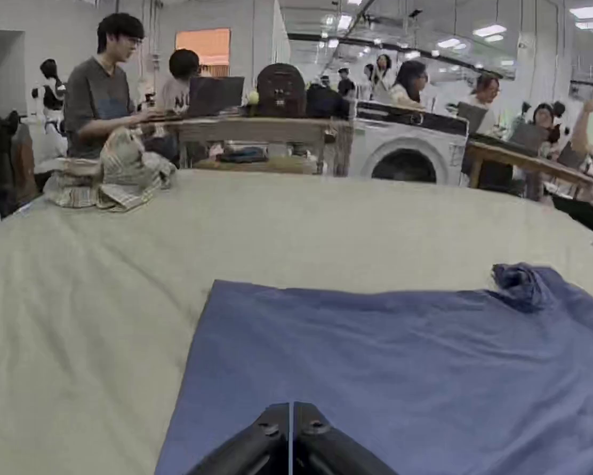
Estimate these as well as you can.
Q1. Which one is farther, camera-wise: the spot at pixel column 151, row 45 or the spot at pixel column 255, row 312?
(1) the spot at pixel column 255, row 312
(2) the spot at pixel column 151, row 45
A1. (2) the spot at pixel column 151, row 45

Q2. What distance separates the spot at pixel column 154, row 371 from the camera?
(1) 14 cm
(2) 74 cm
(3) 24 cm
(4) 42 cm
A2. (3) 24 cm

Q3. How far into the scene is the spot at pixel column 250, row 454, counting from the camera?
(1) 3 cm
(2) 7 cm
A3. (2) 7 cm

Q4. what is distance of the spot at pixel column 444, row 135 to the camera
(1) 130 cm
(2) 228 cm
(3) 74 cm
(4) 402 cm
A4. (1) 130 cm

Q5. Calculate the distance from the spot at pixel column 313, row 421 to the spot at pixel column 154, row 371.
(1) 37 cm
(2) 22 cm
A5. (2) 22 cm

